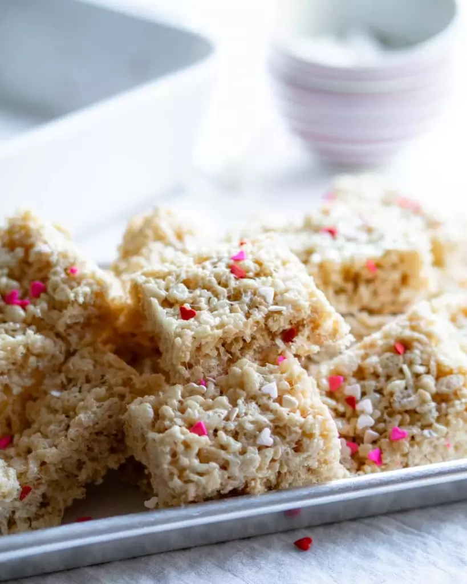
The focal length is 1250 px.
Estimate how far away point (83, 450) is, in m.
0.379
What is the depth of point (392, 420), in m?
0.389
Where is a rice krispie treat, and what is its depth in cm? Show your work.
Position in the image: (234, 435)
Endpoints: (129, 445), (334, 424)
Span in the image = √((334 − 129)² + (445 − 424)²) = 206 px
Real span ≈ 6.0 cm
Distance = focal length × real span / span in the image = 1250 × 6.0 / 206 = 36.4 cm
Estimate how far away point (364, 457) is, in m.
0.386
